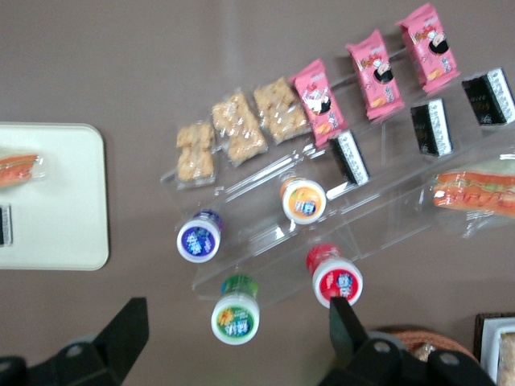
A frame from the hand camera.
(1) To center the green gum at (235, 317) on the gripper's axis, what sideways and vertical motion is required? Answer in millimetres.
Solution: left: 21 mm, then down: 114 mm
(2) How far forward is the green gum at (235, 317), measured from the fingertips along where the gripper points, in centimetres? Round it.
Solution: 19 cm
